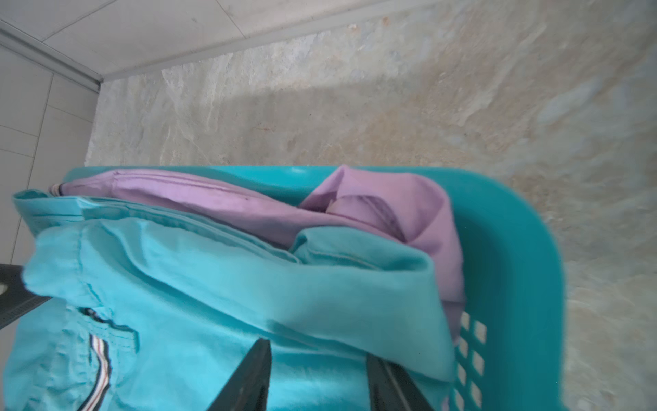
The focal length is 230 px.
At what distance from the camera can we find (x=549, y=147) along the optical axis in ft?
0.512

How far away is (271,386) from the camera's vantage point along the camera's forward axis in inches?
4.13

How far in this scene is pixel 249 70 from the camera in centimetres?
29.1

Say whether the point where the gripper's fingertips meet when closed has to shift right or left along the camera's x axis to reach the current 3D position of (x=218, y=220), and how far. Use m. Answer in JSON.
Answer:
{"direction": "left", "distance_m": 0.052}

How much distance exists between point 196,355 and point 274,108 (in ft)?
0.769

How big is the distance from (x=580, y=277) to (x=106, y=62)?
661 mm

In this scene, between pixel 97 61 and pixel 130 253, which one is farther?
pixel 97 61

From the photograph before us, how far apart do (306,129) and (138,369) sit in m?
0.228

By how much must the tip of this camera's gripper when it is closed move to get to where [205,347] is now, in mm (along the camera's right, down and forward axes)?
(-65, 19, 30)

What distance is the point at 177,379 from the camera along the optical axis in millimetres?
136

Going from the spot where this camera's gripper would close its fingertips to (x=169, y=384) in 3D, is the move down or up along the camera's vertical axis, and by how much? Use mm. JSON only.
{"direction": "down", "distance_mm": 48}

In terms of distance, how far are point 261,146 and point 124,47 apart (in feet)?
0.991

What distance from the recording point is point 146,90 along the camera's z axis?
39.3 centimetres

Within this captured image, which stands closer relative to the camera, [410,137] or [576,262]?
[576,262]

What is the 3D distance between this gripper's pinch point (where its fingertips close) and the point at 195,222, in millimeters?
82

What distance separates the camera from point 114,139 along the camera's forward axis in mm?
427

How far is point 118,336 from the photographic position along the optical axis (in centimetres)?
14.7

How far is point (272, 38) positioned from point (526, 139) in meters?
0.276

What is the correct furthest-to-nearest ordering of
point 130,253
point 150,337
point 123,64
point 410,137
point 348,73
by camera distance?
1. point 123,64
2. point 348,73
3. point 410,137
4. point 150,337
5. point 130,253

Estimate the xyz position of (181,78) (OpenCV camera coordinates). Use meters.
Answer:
(-0.216, -0.189, 0.352)

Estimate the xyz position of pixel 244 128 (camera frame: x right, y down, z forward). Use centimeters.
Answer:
(-9.8, -9.5, 28.7)

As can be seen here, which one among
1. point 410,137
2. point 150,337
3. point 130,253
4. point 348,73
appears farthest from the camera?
point 348,73

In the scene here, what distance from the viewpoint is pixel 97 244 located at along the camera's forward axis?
123 millimetres

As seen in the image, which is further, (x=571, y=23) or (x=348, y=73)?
(x=348, y=73)

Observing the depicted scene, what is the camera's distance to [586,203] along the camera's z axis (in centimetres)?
14.4

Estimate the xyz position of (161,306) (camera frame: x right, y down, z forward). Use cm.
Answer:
(-8.5, 4.7, 12.2)

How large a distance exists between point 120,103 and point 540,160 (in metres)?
0.615
